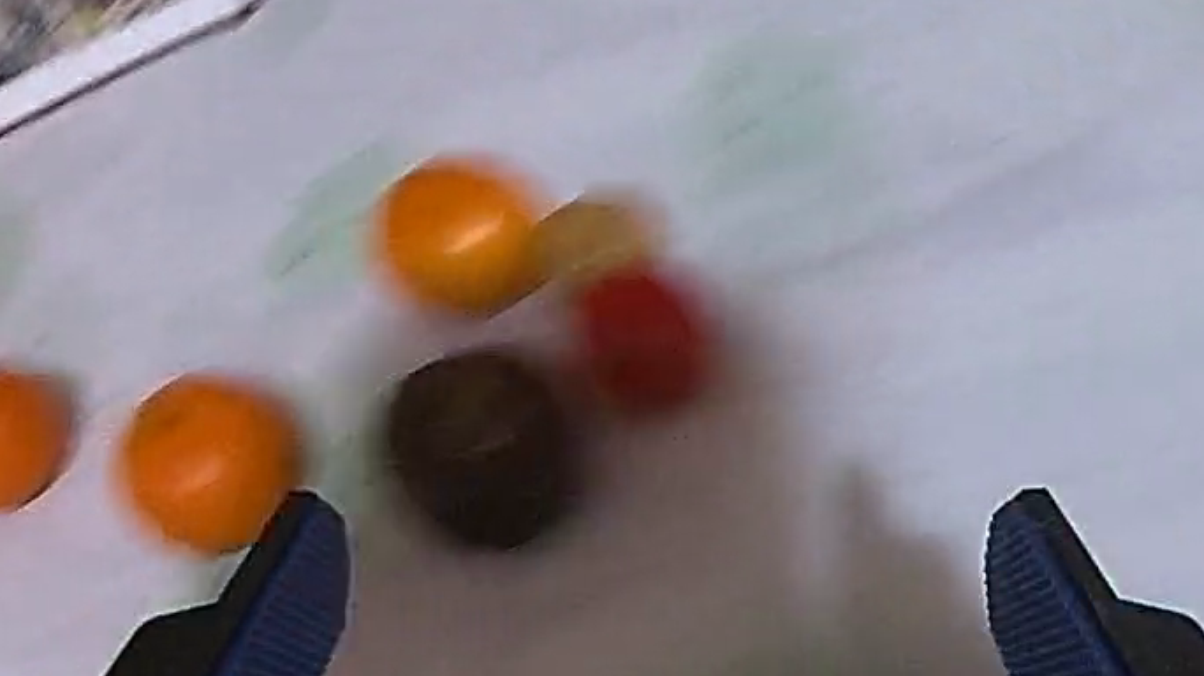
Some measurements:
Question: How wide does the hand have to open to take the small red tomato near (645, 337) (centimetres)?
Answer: 2.5 cm

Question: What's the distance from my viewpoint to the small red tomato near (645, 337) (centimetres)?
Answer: 20.6 cm

